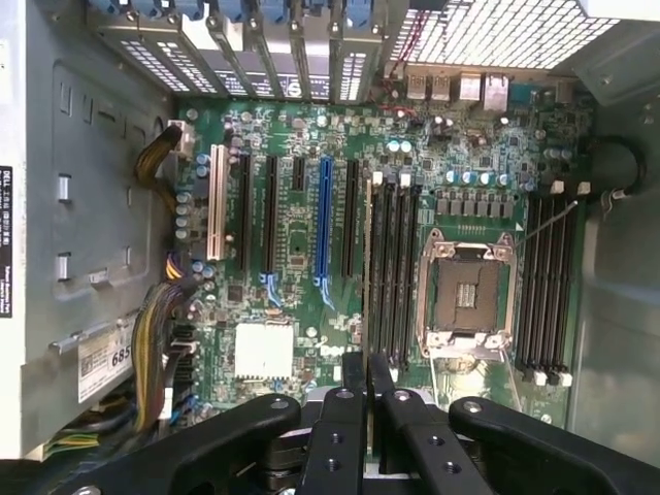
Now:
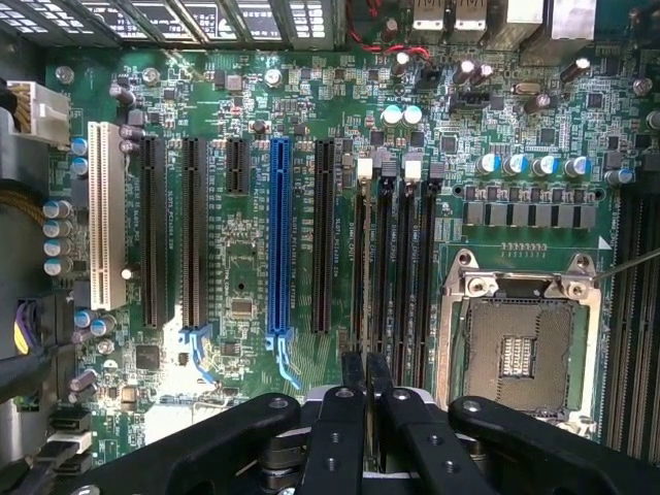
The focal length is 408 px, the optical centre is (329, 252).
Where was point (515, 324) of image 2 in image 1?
[465, 275]
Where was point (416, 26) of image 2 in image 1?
[408, 95]
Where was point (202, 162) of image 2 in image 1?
[277, 171]
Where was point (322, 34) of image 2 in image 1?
[354, 97]
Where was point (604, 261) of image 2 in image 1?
[519, 238]
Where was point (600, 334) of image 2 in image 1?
[516, 282]
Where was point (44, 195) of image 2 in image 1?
[174, 188]
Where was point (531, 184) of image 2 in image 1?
[476, 190]
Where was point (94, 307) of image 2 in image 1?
[209, 258]
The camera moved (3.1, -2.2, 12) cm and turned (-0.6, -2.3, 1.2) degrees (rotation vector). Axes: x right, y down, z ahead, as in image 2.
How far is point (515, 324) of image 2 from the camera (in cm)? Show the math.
In image 1: (465, 275)
Lens distortion: small
Corrected for the turn = (465, 275) rotated by (0.6, 2.3, -1.2) degrees = (484, 268)
Shift in y = 268 - 324 = -56 px
Pixels from centre = 268 - 252 = 16 px
Depth = (focal length * move down - pixels from centre * move ahead) / shift = (408 * (-2.2) - 16 * 12) / (-56) = (-897.6 - 192) / (-56) = -1089.6 / (-56) = 19.5 cm
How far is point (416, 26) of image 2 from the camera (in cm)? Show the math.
In image 1: (408, 95)
Lens distortion: small
Corrected for the turn = (408, 95) rotated by (0.6, 2.3, -1.2) degrees = (422, 87)
Shift in y = 87 - 26 = 61 px
Pixels from centre = 87 - 252 = -165 px
Depth = (focal length * move down - pixels from centre * move ahead) / shift = (408 * (-2.2) - (-165) * 12) / 61 = (-897.6 - (-1980)) / 61 = 1082.4 / 61 = 17.7 cm
